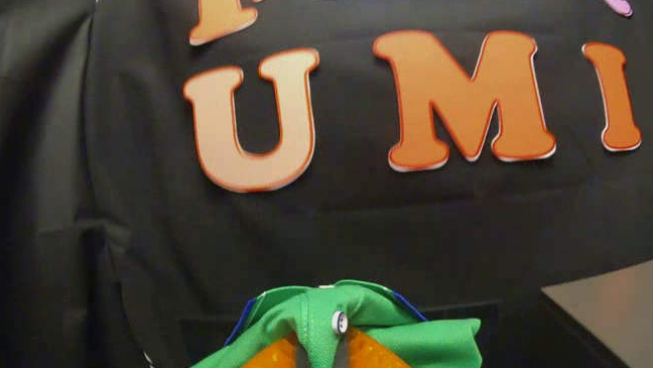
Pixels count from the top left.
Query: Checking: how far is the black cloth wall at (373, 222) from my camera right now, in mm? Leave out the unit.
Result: 673
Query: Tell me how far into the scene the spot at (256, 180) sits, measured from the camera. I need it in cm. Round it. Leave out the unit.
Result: 72
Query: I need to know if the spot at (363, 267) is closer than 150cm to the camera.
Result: yes
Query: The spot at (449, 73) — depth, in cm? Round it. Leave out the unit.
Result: 63
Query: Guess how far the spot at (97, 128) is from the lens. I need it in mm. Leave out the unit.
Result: 747
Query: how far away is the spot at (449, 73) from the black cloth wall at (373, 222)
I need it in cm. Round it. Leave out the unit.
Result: 39
